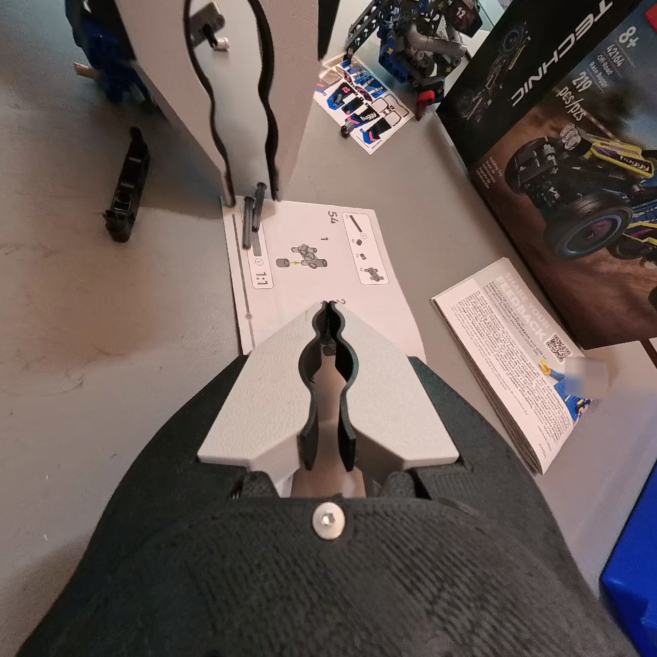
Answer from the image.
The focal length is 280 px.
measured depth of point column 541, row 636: 3.8 centimeters
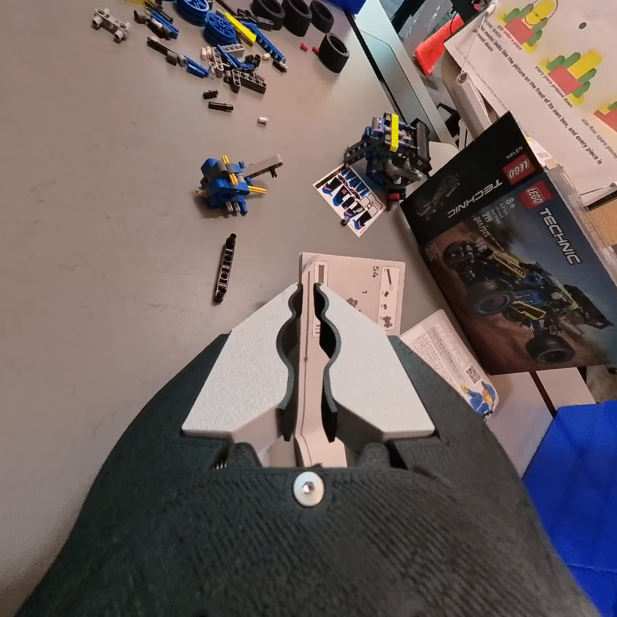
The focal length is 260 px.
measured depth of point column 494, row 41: 32.9 centimeters
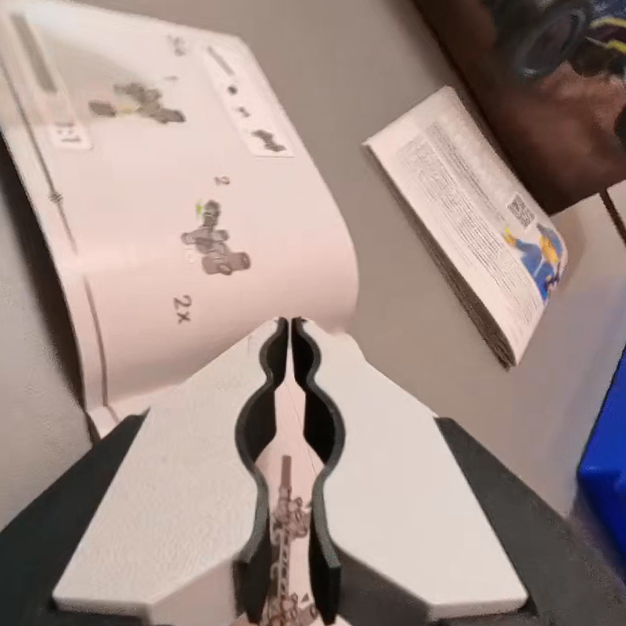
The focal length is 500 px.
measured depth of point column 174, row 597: 5.9 centimeters
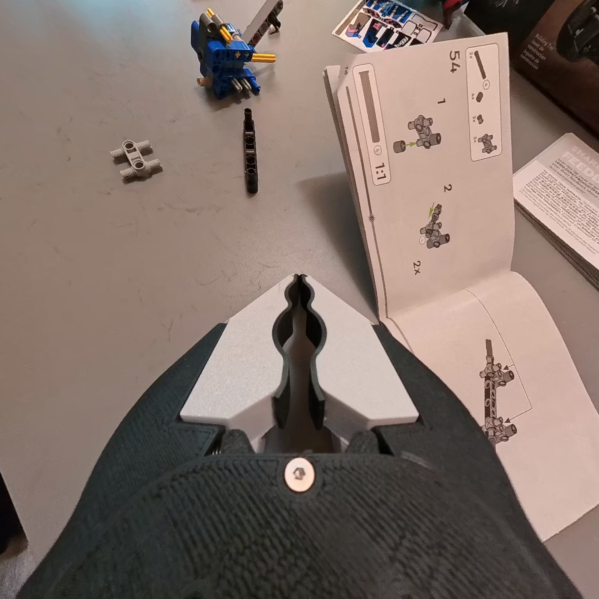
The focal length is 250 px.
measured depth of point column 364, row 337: 8.9 centimeters
